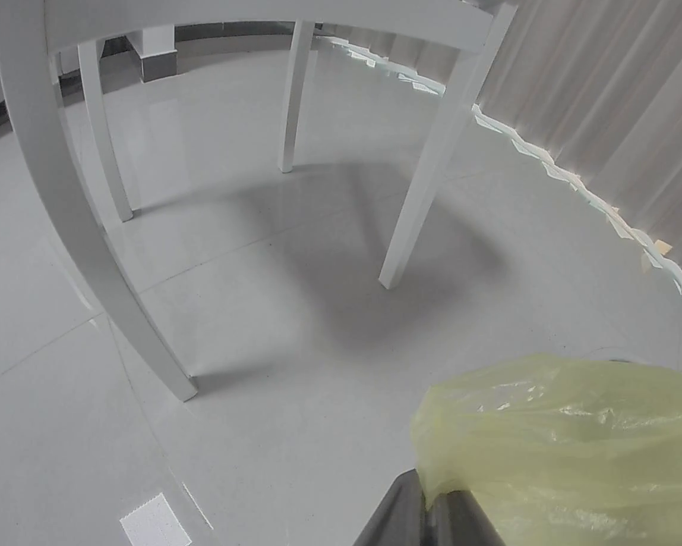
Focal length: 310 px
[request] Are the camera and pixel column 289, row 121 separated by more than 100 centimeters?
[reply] Nope.
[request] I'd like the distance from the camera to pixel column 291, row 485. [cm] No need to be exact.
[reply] Approximately 29 centimeters.
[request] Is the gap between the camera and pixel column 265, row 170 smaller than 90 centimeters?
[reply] Yep.
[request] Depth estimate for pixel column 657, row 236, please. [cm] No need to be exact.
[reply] Approximately 81 centimeters.
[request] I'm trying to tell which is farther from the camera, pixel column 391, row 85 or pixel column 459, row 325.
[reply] Pixel column 391, row 85.
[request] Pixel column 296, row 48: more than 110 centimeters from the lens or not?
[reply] Nope.
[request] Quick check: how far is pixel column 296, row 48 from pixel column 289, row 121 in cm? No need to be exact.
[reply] Approximately 14 centimeters.
